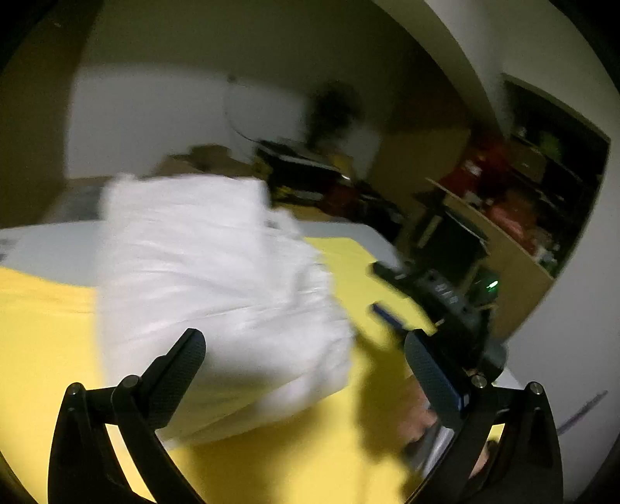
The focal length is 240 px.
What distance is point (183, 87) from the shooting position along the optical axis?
1117mm

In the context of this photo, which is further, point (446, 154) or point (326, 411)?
point (446, 154)

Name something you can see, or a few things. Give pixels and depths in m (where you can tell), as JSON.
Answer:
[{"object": "fan", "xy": [333, 109], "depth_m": 1.382}, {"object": "white puffy jacket", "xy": [217, 279]}, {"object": "yellow cloth", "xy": [302, 446], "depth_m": 0.227}]

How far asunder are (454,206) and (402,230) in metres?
0.512

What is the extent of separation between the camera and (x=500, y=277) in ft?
3.466

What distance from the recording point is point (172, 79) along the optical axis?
3.403 ft

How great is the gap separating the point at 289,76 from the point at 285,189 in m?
0.905

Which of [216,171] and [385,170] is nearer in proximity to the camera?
[216,171]

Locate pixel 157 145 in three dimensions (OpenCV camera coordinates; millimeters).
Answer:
(-1038, -807, 1293)

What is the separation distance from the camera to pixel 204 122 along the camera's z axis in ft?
4.454

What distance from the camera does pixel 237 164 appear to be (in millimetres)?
1408

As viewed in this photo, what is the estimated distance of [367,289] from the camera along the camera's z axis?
1.774 ft

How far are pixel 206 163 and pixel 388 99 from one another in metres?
1.791

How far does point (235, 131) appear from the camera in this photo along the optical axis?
4.975 ft

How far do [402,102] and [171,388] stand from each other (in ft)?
8.418

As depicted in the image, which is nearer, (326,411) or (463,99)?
(326,411)

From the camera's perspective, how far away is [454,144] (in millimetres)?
1481

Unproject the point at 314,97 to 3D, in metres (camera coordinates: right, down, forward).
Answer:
(0.063, -1.113, 1.360)
